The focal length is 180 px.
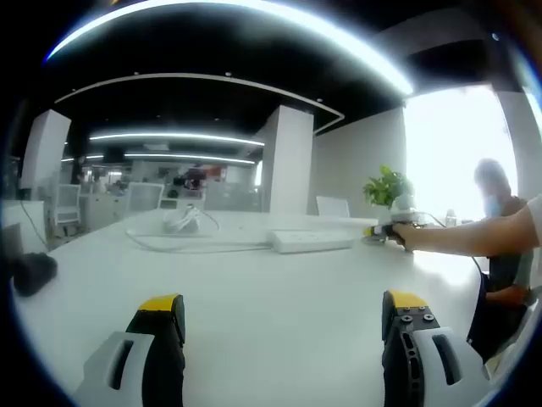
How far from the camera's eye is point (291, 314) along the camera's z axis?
0.16 meters

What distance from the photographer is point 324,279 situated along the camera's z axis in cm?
24.4

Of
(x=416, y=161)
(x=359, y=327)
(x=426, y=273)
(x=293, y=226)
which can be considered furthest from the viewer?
(x=416, y=161)

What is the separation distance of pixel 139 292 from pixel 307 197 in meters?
3.05

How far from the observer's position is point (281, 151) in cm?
277.9

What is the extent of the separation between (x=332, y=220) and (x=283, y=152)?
6.822 ft

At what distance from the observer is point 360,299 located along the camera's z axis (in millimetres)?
185

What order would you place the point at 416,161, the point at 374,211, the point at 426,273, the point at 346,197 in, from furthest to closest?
the point at 346,197
the point at 374,211
the point at 416,161
the point at 426,273

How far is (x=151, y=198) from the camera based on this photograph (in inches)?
57.79

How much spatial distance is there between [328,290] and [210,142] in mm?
4401

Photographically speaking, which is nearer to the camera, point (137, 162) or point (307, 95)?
point (307, 95)

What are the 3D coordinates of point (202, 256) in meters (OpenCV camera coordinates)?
(-0.131, 0.078, 0.289)

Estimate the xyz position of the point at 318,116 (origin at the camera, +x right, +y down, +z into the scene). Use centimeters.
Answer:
(76.2, -174.8, 291.1)

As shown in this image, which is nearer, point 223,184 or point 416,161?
point 223,184

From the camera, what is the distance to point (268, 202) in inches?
115.47

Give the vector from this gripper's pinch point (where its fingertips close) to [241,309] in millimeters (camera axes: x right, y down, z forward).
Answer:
(-33, 48, 36)

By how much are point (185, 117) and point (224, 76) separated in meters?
1.66

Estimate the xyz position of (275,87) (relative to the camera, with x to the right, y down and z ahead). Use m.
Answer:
(-0.025, -1.813, 2.175)

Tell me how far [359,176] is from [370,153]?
0.39m

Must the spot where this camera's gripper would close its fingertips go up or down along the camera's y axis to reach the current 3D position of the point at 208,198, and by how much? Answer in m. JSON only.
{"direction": "up", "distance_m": 0.149}

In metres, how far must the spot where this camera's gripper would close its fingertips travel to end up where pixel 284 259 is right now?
0.21

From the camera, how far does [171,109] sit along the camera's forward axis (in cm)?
267.5

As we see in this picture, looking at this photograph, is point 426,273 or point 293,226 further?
point 293,226

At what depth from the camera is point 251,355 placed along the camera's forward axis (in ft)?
0.33

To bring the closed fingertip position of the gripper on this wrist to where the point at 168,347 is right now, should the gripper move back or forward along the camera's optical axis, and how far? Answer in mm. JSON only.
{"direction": "back", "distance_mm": 76}

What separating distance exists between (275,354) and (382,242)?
51.8cm

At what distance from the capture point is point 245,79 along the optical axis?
2000 millimetres
